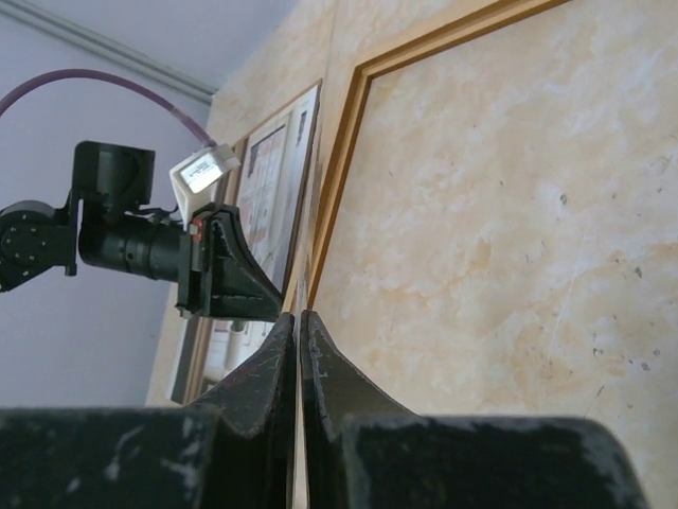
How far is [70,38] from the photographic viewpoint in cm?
80.9

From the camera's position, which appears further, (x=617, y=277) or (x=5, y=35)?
(x=5, y=35)

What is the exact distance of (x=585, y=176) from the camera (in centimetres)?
24.9

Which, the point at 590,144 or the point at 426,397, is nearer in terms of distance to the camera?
the point at 590,144

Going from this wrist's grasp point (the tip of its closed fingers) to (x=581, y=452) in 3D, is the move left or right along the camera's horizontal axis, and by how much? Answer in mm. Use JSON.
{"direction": "right", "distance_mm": 29}

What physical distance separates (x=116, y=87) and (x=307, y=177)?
0.59 meters

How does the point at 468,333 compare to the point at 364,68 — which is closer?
the point at 468,333

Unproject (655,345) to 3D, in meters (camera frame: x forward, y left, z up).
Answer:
(0.203, -0.136, -0.039)

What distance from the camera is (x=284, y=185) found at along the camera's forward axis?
53.3cm

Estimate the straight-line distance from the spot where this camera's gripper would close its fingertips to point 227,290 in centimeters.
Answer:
28.8

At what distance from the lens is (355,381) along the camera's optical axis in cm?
8.9

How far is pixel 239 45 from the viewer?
80.2 cm

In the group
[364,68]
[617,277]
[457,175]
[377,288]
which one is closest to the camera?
[617,277]

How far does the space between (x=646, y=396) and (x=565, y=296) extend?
58mm

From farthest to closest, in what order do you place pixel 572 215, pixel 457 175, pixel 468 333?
pixel 457 175
pixel 468 333
pixel 572 215

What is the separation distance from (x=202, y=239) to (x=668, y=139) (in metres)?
0.32

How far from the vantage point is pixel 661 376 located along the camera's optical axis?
19.8 centimetres

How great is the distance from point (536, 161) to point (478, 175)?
1.60 inches

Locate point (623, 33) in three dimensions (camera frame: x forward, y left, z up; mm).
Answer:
(253, -152, 119)

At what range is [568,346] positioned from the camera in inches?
9.16

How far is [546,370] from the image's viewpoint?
0.781 feet

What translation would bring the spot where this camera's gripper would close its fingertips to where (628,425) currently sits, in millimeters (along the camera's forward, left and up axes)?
(54, -137, -52)

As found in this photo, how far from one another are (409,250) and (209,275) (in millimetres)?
183

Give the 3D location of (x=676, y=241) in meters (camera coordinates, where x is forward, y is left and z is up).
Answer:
(0.208, -0.148, 0.006)

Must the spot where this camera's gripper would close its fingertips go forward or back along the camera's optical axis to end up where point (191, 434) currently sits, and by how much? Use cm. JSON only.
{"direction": "back", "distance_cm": 11.7}

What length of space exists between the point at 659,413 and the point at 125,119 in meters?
0.93

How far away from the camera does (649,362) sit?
0.20 m
